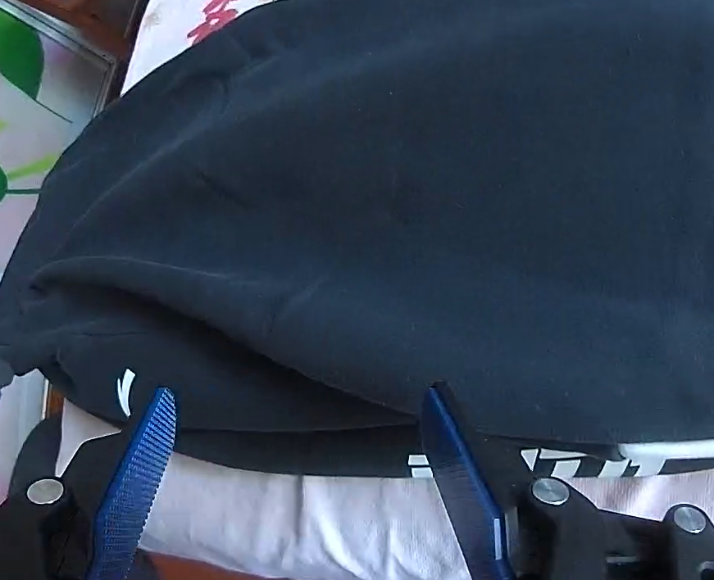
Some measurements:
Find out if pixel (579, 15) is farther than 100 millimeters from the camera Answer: Yes.
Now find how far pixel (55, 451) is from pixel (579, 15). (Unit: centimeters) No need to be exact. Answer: 42 centimeters.
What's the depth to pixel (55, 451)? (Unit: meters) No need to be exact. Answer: 0.32 meters.
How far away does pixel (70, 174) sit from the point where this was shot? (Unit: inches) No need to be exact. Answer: 13 inches.
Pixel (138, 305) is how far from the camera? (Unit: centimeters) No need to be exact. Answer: 23 centimeters.
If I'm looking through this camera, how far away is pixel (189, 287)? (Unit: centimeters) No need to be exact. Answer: 20 centimeters.
